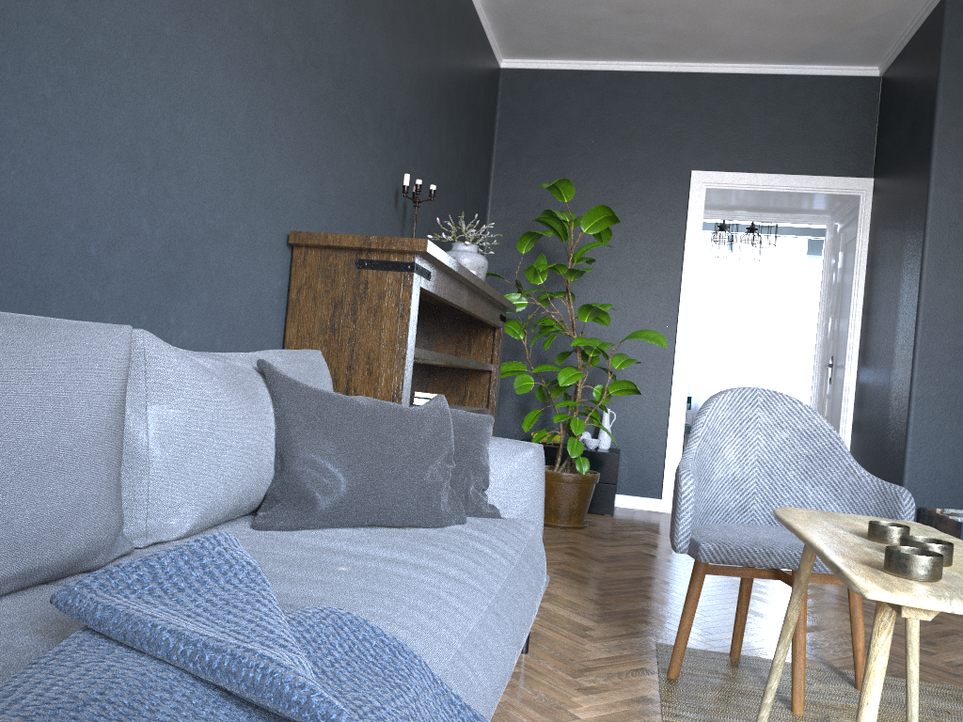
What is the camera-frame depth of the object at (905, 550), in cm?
126.0
